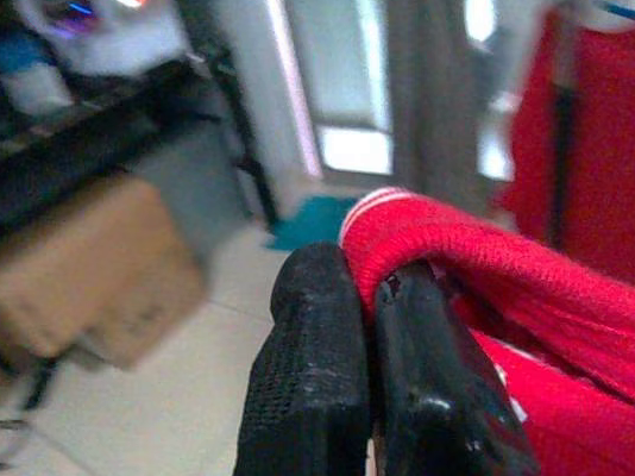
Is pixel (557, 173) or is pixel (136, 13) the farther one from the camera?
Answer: pixel (136, 13)
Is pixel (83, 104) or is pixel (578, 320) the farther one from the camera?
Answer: pixel (83, 104)
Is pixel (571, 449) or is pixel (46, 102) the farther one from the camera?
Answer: pixel (46, 102)
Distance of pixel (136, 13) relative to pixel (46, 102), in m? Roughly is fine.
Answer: 0.26
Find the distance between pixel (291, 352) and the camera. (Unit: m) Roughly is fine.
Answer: 0.06
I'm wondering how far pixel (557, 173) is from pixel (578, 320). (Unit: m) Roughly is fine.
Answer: 0.50
